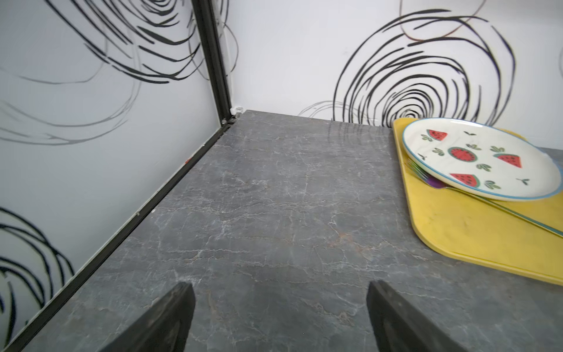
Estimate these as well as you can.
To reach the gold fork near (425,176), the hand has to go right.
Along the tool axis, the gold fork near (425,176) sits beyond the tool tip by 20.9 centimeters.
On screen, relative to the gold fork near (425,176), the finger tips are lower.
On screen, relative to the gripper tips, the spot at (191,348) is lower.
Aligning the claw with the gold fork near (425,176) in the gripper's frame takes 22.5 centimeters to the right and 4.7 centimeters down.
